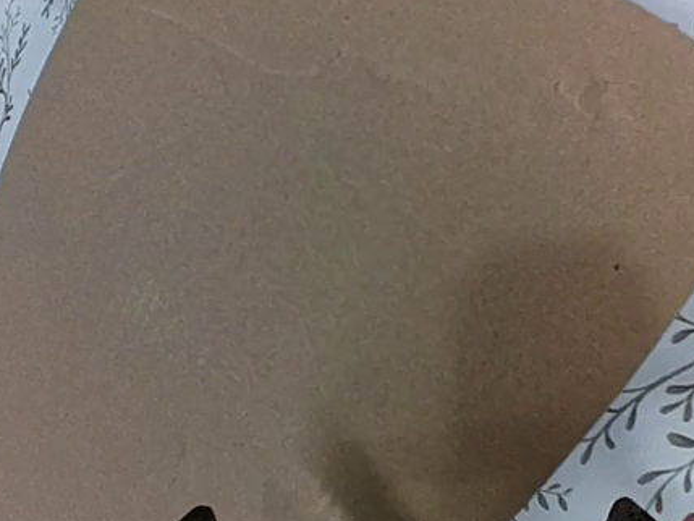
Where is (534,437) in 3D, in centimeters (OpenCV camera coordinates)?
(3.5, 3.4, 9.8)

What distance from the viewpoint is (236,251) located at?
12.3cm

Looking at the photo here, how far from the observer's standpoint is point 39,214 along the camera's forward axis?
151mm

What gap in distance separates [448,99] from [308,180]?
34 millimetres

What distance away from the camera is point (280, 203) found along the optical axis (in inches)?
4.66

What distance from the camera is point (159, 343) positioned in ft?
0.44

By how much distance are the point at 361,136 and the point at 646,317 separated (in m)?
0.07

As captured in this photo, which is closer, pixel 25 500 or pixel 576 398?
pixel 576 398

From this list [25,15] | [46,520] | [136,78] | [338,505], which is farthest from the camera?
[25,15]

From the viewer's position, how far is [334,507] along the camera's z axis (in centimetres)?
11.5

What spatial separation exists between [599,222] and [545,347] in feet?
0.08

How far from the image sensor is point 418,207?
0.11m

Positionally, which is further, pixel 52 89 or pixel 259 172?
pixel 52 89

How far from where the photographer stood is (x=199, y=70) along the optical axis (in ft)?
0.42

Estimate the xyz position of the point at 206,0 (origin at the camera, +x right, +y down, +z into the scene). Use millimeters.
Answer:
(-37, -65, 126)

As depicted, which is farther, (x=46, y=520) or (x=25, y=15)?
(x=25, y=15)

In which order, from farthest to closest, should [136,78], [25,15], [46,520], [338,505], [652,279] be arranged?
[25,15]
[46,520]
[136,78]
[338,505]
[652,279]

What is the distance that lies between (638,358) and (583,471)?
79mm

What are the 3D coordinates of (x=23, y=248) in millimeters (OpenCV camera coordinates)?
(-102, -3, 154)

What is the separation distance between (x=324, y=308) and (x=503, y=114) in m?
0.05

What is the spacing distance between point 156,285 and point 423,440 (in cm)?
7.4

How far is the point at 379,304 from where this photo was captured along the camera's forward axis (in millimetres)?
110

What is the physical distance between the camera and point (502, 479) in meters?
0.10
